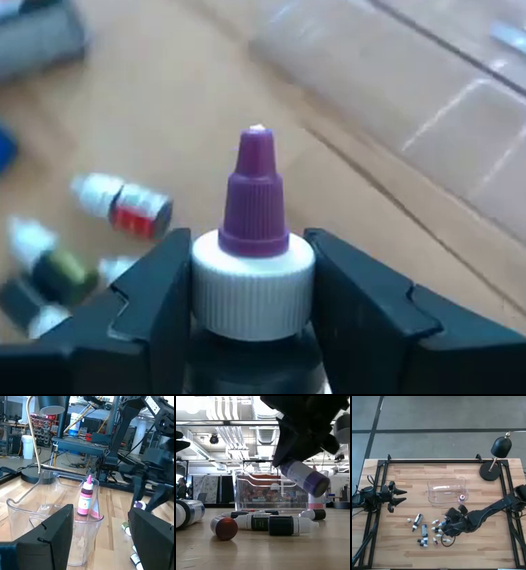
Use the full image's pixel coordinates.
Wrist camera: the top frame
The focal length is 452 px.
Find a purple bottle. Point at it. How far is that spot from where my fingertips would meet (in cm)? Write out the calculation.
Where the fingertips would meet: at (258, 255), depth ≈ 10.9 cm
Purple bottle: at (253, 228), depth ≈ 8.7 cm
Ahead = object depth - fingertip depth = 8.7 - 10.9 = -2.2 cm
Right of the fingertips ≈ -0.3 cm
Down from the fingertips ≈ -0.9 cm
Straight-line distance = √(ahead² + right² + down²) = √((-2.2)² + (-0.3)² + (-0.9)²) = 2.4 cm
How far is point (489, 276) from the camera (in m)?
0.193
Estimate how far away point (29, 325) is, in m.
0.186
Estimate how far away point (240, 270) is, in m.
0.084
